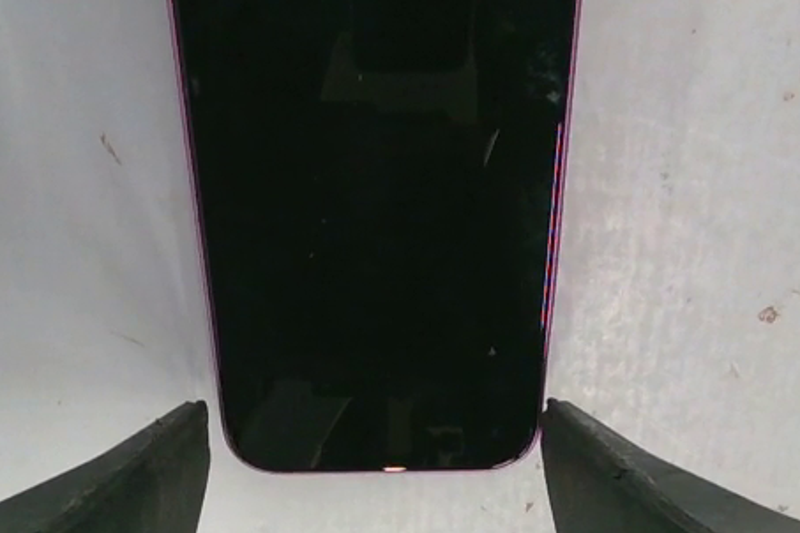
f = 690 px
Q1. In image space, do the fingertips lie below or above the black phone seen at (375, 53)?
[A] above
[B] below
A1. [B] below

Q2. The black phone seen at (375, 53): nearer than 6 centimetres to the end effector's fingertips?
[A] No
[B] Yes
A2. [A] No

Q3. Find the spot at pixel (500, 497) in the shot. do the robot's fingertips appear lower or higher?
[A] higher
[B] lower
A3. [A] higher

